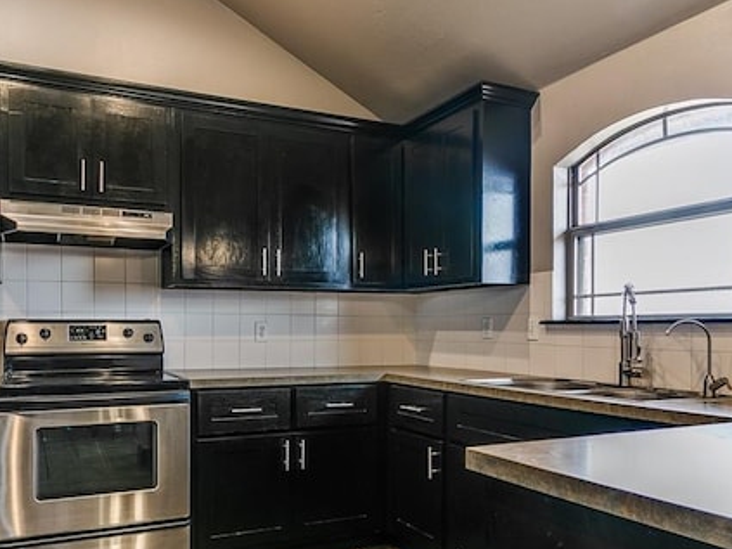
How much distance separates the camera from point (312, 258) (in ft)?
11.4

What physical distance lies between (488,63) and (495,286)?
3.70 feet

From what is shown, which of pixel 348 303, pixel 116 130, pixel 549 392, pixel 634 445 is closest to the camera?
pixel 634 445

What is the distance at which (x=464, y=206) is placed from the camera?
3273 mm

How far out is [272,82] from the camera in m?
3.76

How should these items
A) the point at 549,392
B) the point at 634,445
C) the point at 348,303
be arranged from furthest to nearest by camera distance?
the point at 348,303, the point at 549,392, the point at 634,445

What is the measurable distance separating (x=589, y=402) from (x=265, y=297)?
200 cm

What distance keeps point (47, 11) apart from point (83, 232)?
1.27 meters

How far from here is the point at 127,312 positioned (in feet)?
10.7

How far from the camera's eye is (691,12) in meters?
2.66

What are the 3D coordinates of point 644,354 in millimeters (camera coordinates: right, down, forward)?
(1170, 344, 2787)

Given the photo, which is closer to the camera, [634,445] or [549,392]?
[634,445]

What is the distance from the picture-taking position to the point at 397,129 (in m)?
3.79

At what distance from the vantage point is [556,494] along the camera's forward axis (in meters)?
1.06

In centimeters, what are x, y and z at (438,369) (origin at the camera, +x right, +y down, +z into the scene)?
(41, 56, 370)

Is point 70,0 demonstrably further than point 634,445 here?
Yes

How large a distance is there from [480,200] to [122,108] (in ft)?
5.93

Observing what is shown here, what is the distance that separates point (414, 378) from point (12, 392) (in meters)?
1.80

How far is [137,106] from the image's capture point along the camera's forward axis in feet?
10.0

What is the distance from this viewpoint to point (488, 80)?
337 centimetres

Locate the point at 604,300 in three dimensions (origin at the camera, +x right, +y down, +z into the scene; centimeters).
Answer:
(113, 13, 315)

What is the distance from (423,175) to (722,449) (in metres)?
2.49

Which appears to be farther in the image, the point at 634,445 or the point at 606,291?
the point at 606,291
